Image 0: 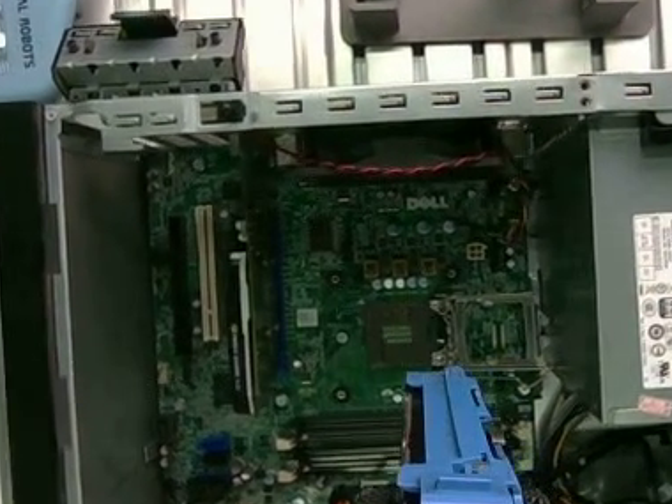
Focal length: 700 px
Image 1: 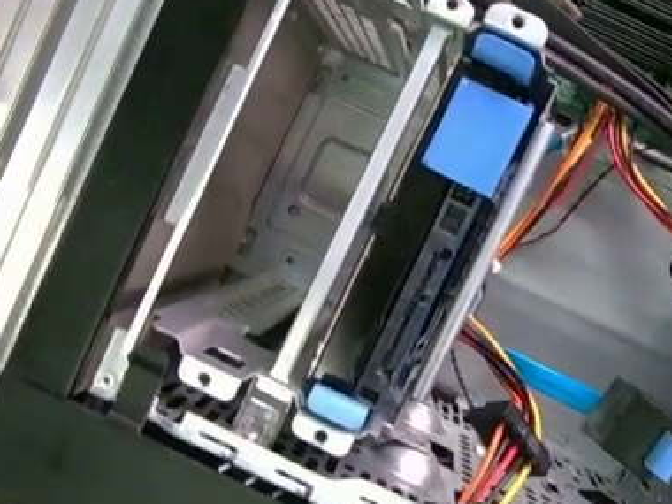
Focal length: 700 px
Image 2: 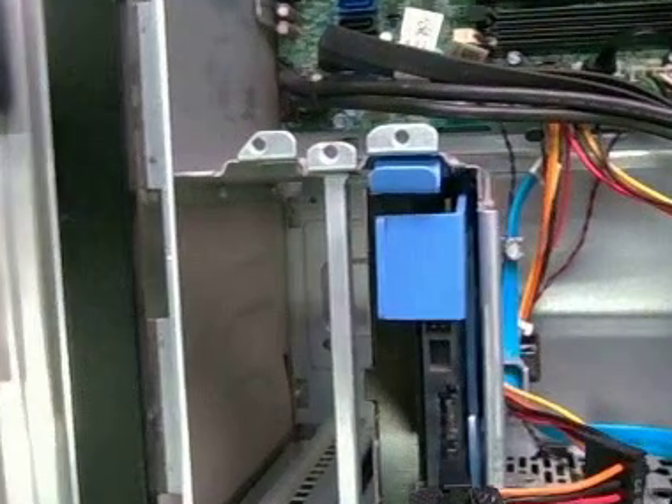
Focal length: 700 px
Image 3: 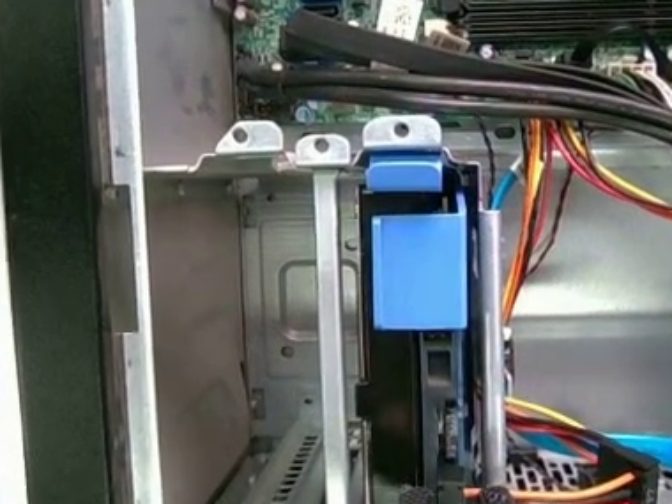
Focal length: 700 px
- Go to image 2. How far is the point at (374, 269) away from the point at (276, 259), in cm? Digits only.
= 15.9
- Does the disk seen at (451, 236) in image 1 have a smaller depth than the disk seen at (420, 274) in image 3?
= nope
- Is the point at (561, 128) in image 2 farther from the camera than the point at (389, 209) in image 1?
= yep
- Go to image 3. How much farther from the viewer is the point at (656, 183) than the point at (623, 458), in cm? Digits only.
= 13.0
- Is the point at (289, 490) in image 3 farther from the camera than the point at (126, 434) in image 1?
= yep
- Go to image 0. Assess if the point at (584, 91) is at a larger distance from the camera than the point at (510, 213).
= nope
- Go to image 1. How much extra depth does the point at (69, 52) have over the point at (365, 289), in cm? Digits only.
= 17.1
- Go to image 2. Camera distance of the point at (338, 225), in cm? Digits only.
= 17.9
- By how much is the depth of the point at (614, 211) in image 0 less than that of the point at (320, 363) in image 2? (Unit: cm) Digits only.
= 4.8
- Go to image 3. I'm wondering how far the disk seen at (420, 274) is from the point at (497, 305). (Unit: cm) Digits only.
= 2.4
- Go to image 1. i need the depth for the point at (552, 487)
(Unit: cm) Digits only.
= 27.8
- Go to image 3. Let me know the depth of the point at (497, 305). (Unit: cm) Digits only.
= 16.7
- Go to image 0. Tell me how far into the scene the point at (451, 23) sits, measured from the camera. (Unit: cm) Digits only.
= 45.2
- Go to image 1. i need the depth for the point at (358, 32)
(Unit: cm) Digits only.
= 26.7
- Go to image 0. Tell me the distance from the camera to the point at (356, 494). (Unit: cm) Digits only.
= 44.8
